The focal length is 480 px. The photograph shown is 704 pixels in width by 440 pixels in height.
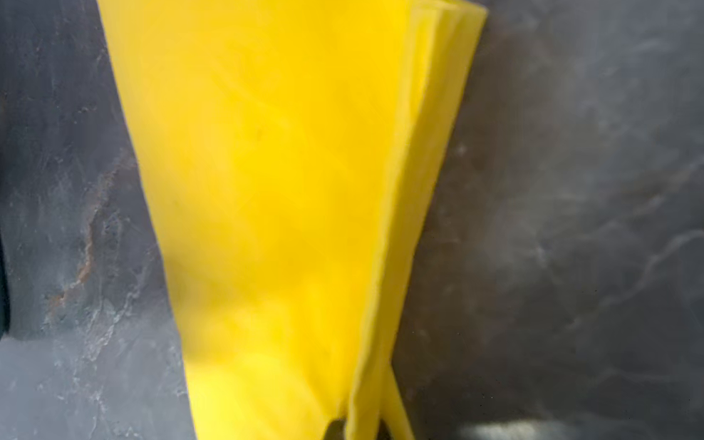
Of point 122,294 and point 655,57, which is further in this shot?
point 122,294

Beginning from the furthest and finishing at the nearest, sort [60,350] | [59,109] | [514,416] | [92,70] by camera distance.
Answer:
[60,350], [59,109], [92,70], [514,416]

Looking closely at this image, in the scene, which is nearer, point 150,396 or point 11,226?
point 150,396

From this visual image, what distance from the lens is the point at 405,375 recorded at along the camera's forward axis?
9.8 cm

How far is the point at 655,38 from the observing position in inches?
2.36

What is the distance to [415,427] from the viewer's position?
9.9cm

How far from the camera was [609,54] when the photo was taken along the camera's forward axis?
0.063 m

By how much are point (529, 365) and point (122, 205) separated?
0.145 m

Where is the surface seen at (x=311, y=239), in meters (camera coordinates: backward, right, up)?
(-0.097, -0.008, -0.003)

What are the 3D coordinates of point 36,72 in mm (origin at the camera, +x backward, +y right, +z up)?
(-207, -138, 61)

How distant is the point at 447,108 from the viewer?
0.078 m

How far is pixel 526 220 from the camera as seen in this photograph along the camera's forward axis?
0.249ft

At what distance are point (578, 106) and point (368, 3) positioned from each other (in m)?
0.038

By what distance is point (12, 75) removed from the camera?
0.229 m

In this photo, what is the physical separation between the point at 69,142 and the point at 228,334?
0.124 metres

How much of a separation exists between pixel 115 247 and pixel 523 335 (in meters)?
0.154

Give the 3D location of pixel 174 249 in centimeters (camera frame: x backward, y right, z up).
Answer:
(-13.3, -4.8, -0.7)

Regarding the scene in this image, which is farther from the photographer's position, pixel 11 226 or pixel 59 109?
pixel 11 226

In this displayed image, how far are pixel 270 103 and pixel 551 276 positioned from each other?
60 millimetres

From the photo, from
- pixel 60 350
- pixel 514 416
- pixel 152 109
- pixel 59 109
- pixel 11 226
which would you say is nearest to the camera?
pixel 514 416

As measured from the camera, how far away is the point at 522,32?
0.070m

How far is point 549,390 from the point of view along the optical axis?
0.079 meters

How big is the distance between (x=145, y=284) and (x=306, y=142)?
0.341 feet
